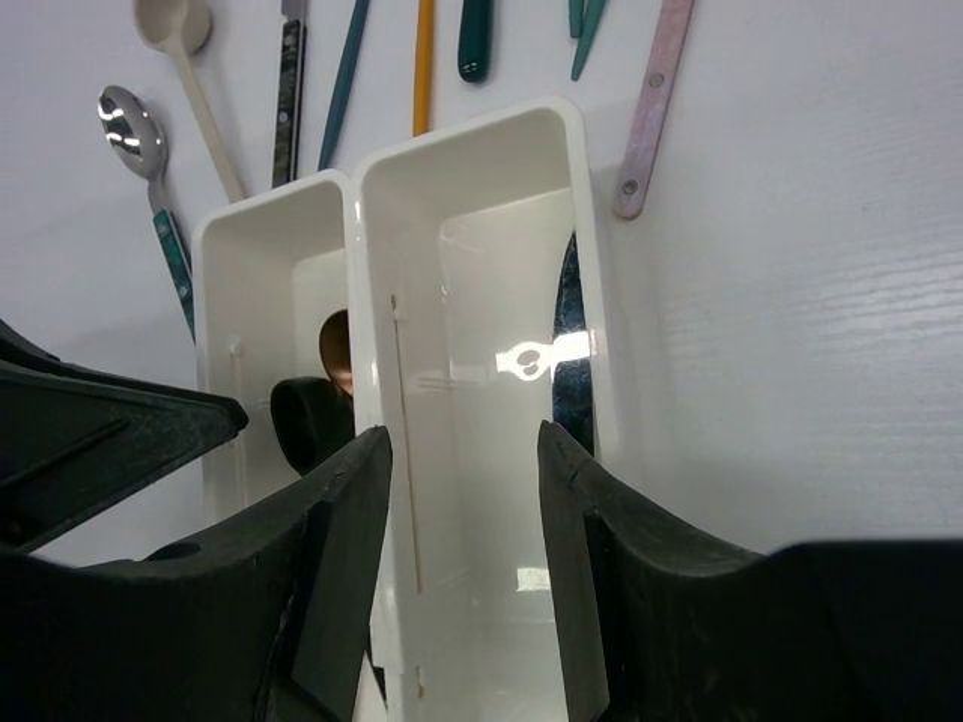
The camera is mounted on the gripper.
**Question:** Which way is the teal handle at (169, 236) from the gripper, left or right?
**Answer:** Left

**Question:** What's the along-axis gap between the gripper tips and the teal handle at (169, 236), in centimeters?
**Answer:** 22.2cm

